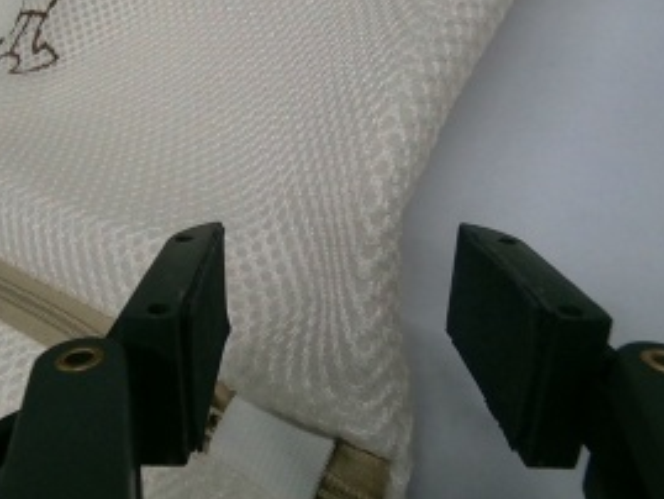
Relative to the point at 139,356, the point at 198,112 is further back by 10.7 centimetres.
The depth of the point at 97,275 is 13.3 centimetres.
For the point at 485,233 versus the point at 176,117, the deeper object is the point at 176,117.
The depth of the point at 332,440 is 9.3 centimetres.
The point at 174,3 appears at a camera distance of 19.8 centimetres.
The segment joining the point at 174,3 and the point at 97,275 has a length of 11.8 centimetres.
